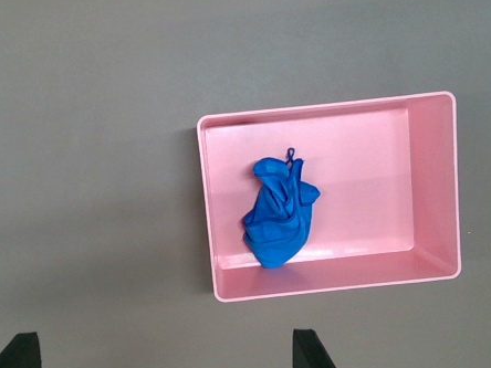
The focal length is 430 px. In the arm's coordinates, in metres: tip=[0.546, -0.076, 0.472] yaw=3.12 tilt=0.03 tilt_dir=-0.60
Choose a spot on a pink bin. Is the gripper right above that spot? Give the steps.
Pink bin: at (325, 286)
Spot straight below the gripper: (192, 190)
Offset right in the picture: about 0.178 m
Offset up in the picture: about -0.119 m
Picture right, in the arm's axes = (cos(yaw), sin(yaw)) = (cos(3.12), sin(3.12)) = (-1.000, 0.022)
Picture up, in the arm's axes = (-sin(yaw), cos(yaw)) = (-0.022, -1.000)
Move = offset right * picture right + offset up * picture up = 0.178 * (-1.000, 0.022) + (-0.119) * (-0.022, -1.000) = (-0.175, 0.123) m
Goal = tip + move = (0.546, -0.076) + (-0.175, 0.123) = (0.371, 0.047) m
Length of the move = sqrt((-0.175)^2 + 0.123^2) = 0.214 m
Lined up (within 0.02 m)? 0.214 >= 0.02, so no
